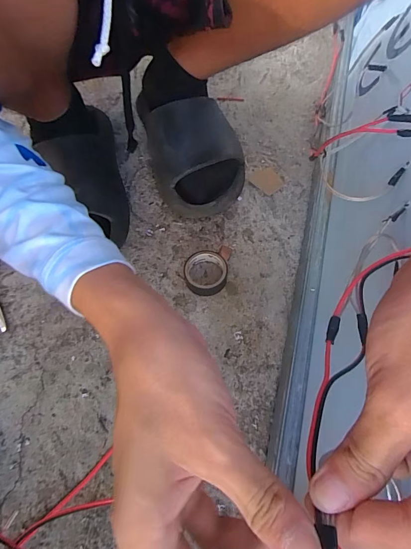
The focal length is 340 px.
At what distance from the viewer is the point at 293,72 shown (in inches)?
23.70

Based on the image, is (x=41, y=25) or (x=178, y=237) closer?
(x=41, y=25)

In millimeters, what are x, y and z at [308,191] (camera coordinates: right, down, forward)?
(143, -115, 471)

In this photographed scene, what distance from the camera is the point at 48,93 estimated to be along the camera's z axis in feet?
1.062

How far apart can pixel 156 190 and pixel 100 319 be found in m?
0.340

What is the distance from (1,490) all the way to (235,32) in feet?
1.595

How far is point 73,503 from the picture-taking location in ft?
1.003

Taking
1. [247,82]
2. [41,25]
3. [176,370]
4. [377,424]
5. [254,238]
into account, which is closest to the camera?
[377,424]

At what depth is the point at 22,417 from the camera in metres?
0.338

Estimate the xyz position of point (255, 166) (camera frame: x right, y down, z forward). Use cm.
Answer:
(7.3, -15.6, 49.4)

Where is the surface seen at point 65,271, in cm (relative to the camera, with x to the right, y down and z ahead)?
(-7.3, -0.2, 17.8)

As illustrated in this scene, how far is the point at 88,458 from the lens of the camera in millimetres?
322

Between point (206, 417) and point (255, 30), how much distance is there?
1.125ft

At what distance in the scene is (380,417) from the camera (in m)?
0.120

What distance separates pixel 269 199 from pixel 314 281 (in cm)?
14.4

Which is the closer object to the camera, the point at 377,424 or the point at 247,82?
the point at 377,424

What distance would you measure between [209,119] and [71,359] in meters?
0.342

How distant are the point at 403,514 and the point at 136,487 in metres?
0.094

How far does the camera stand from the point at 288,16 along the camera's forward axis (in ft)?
0.929

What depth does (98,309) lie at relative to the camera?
0.542ft

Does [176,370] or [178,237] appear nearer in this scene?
[176,370]

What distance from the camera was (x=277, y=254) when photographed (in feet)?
1.391

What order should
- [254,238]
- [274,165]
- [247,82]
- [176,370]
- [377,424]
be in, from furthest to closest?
[247,82] → [274,165] → [254,238] → [176,370] → [377,424]
